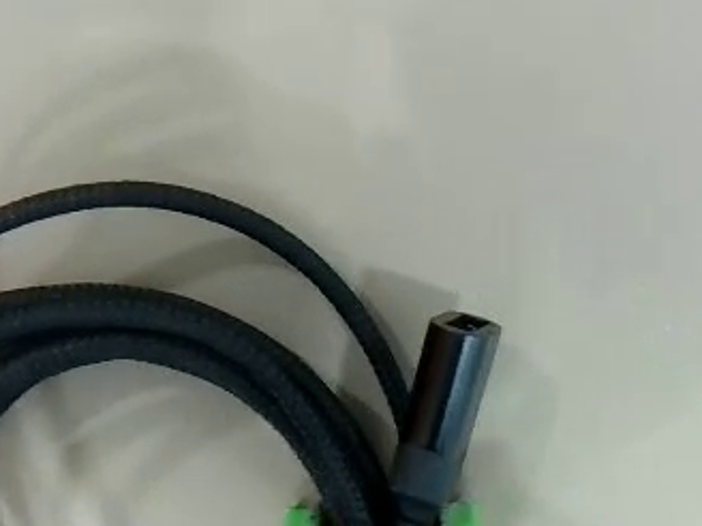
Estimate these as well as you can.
### I'd like to know which is nearer the camera: the surface at (655,411) or the surface at (465,347).
the surface at (465,347)

### How far away from the viewer does the surface at (283,144) sit?
13.9 cm

### How far away from the viewer does the surface at (189,129) sit?
13.9 cm

### The surface at (514,509) from the surface at (189,129), distance?
9.7 cm

### Give me the depth of the surface at (245,394).
13.2 cm

### how far away is the surface at (514,509) from the camera in this shot
14.9 cm

